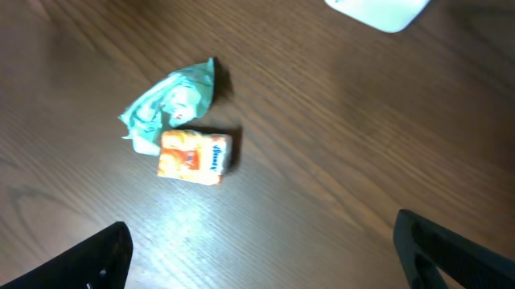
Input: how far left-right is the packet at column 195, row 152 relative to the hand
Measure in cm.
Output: 6.3 cm to the left
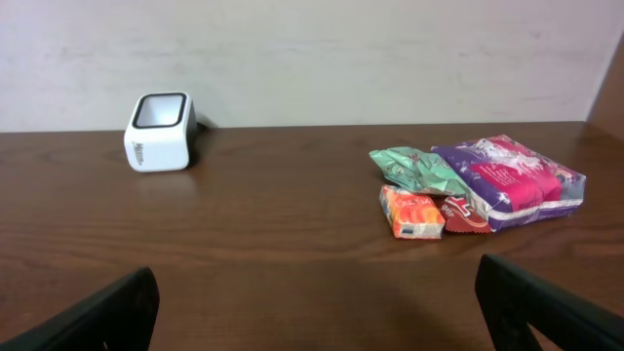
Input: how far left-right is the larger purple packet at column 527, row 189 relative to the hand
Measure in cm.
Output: 23.1 cm to the right
